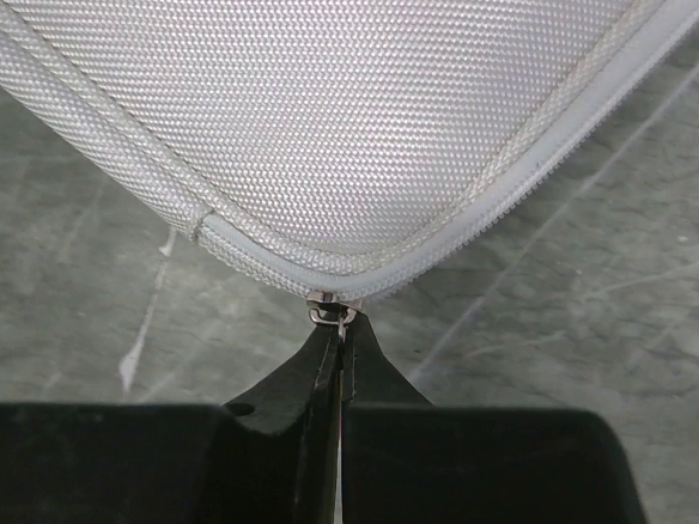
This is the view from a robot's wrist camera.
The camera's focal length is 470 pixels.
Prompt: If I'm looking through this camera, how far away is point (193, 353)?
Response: 21.0 centimeters

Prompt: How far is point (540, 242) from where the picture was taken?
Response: 20.3 centimeters

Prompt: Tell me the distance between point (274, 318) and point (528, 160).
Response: 12.9 centimeters

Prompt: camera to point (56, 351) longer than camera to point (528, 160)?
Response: yep

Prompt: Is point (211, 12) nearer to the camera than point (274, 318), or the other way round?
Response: point (211, 12)

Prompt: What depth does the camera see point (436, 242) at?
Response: 12.1 centimeters

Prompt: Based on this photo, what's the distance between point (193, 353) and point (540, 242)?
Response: 16.0 centimeters

